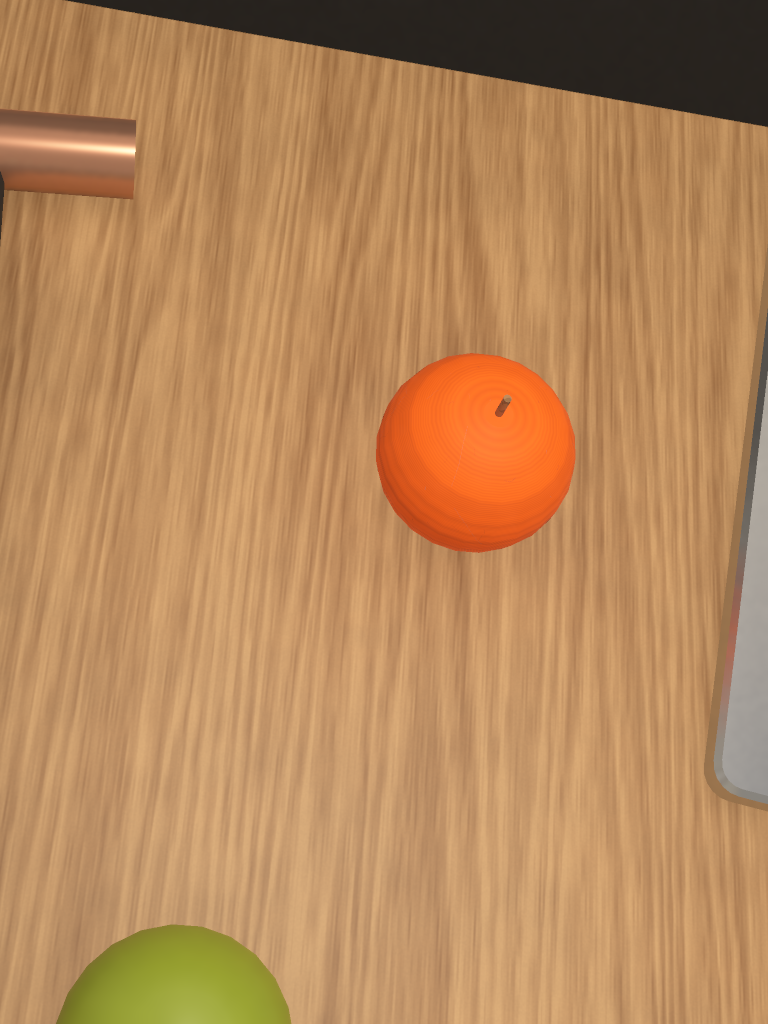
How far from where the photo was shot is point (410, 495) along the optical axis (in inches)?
17.35

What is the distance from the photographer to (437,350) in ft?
1.66

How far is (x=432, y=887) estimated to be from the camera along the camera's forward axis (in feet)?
1.43

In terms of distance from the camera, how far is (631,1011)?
0.43m

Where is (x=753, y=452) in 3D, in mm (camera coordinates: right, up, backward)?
(128, 21, -500)

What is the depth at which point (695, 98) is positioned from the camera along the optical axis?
97.2 cm

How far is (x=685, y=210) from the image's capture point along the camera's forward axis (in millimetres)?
547

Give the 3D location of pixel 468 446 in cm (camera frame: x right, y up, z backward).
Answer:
(2.5, 1.9, -42.9)

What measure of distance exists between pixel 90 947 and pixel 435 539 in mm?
157

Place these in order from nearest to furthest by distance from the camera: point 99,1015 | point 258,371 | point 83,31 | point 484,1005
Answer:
1. point 99,1015
2. point 484,1005
3. point 258,371
4. point 83,31

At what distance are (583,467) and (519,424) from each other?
0.235ft

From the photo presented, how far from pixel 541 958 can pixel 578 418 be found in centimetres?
18.3

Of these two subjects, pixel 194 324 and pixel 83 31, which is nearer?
pixel 194 324

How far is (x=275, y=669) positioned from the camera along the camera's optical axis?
1.480 feet

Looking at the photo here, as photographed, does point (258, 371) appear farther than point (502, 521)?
Yes

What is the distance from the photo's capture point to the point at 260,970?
377mm

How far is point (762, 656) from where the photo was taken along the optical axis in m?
0.47

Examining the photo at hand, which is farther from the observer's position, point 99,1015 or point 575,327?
point 575,327

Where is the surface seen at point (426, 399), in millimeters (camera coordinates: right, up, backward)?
(13, 34, -438)

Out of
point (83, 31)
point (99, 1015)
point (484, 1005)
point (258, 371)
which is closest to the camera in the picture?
point (99, 1015)

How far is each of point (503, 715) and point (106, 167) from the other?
223 mm

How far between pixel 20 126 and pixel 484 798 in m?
0.27
